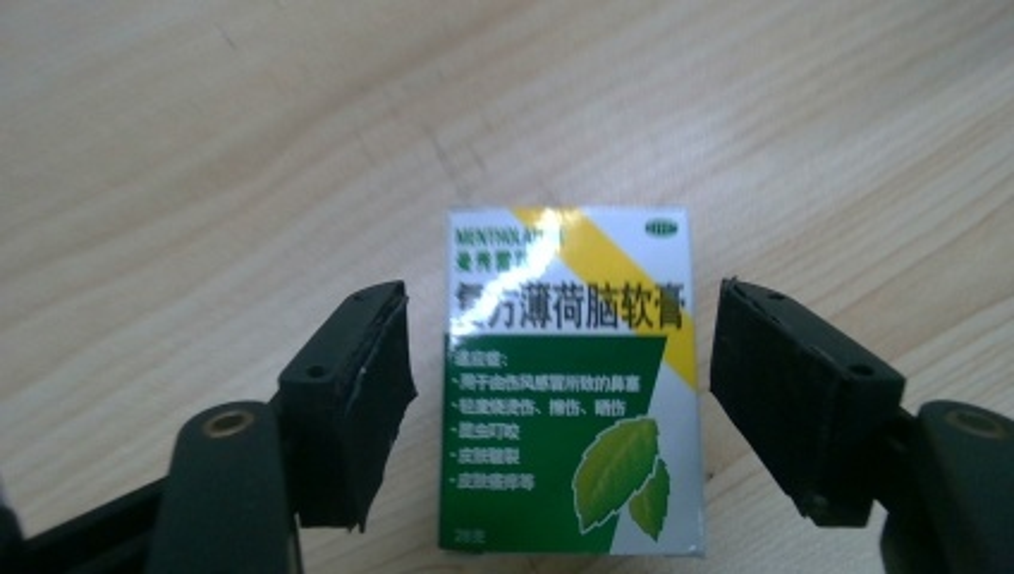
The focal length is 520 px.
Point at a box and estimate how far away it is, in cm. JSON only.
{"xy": [572, 472], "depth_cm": 8.7}
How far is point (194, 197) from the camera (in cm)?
15.0
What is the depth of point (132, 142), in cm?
15.4
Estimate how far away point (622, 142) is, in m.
0.148
